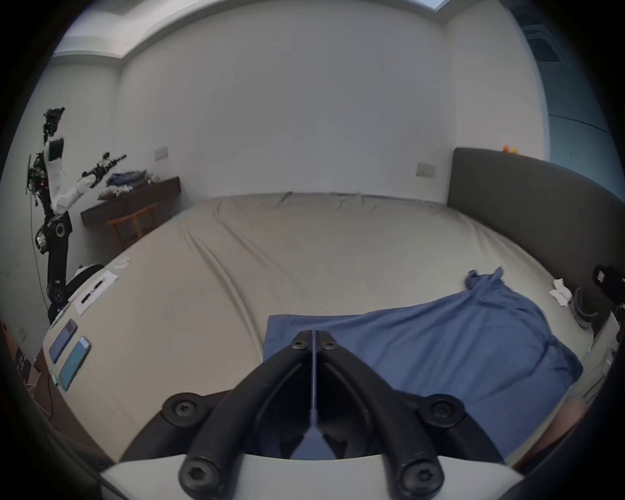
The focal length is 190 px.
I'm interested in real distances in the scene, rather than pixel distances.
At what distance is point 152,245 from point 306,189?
104.1cm

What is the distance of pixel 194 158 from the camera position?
1.154 m

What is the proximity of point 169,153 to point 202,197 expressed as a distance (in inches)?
20.55

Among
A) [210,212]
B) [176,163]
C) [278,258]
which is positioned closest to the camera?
[278,258]

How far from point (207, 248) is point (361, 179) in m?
1.116

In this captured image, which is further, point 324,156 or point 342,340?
point 324,156

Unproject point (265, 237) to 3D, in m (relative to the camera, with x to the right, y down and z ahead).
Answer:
(-0.169, -0.047, 0.649)

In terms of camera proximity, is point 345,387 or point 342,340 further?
point 342,340

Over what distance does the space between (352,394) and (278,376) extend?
0.031 m

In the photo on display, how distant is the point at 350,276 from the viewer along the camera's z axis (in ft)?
1.470

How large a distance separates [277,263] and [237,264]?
0.116 metres

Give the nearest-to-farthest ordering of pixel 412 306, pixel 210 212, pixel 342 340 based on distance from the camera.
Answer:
pixel 342 340 < pixel 412 306 < pixel 210 212

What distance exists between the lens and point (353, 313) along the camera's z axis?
34.3 cm

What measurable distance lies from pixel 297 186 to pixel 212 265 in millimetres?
972

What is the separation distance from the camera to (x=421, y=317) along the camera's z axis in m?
0.313

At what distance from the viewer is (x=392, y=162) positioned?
1185 millimetres

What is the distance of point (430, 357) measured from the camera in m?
0.232

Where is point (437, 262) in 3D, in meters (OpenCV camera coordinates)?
(0.386, 0.037, 0.495)

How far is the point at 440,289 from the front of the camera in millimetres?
388

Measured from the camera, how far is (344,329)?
296mm

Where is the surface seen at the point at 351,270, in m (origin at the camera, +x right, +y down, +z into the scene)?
(0.099, 0.050, 0.474)

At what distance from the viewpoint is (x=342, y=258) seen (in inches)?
20.51

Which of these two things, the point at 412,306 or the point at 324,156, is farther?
the point at 324,156
